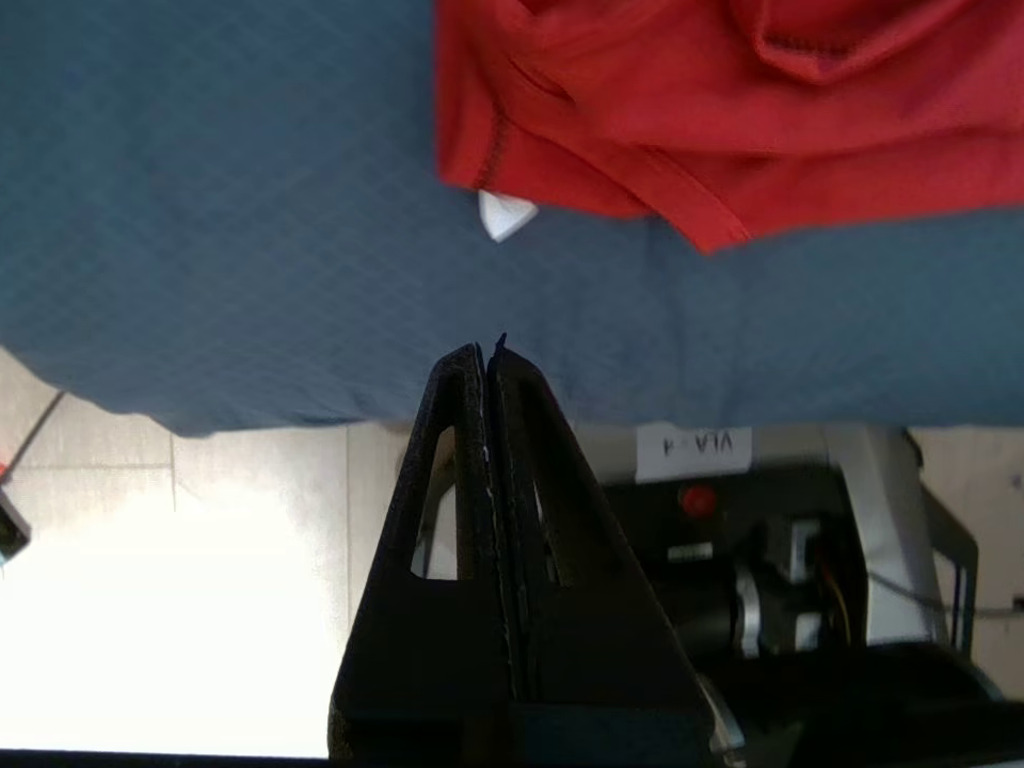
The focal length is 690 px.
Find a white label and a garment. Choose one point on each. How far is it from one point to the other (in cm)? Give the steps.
White label: pixel (675, 451), depth ≈ 58.0 cm
Garment: pixel (751, 118), depth ≈ 17.7 cm
Difference across the image ≈ 17.1 cm
Depth difference = 58.0 − 17.7 = 40.3 cm
Total distance = √(difference across the image² + depth difference²) = √(17.1² + 40.3²) = 43.8 cm
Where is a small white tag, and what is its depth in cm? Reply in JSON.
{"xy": [505, 211], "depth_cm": 20.4}
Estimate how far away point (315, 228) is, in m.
0.211
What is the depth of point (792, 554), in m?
0.697
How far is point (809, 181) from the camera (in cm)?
20.2
